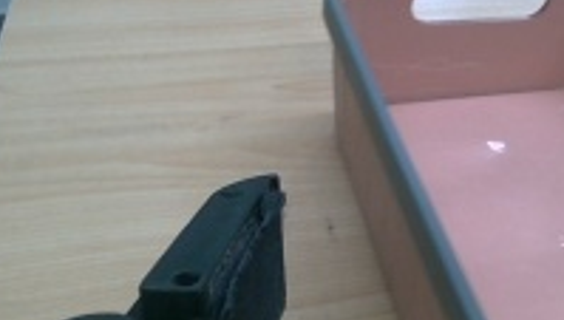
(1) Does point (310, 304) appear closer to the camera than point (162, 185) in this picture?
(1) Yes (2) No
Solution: (1) Yes
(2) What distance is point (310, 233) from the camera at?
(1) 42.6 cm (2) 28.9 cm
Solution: (2) 28.9 cm
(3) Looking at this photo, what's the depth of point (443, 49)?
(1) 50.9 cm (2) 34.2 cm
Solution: (2) 34.2 cm
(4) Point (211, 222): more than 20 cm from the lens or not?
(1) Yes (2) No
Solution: (2) No
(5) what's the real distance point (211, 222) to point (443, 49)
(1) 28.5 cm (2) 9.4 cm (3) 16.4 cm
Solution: (1) 28.5 cm
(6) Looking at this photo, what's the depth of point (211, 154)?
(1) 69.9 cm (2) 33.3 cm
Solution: (2) 33.3 cm
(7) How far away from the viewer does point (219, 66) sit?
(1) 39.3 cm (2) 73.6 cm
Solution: (1) 39.3 cm
